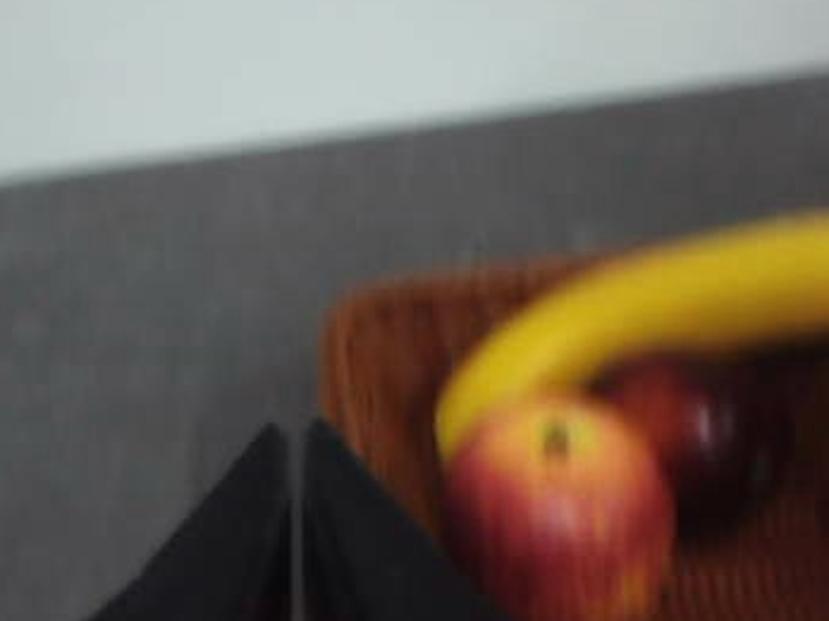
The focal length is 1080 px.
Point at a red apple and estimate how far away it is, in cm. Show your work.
Pixel: (557, 497)
Endpoints: (477, 429), (653, 605)
Apparent size = √((653 - 477)² + (605 - 429)²) = 249 px
Actual size ≈ 7.3 cm
Distance = focal length × actual size / apparent size = 1080 × 7.3 / 249 = 31.7 cm
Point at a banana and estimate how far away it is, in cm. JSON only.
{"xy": [801, 275], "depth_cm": 37.2}
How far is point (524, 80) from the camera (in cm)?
74.6
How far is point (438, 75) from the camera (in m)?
0.740
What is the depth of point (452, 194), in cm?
65.9
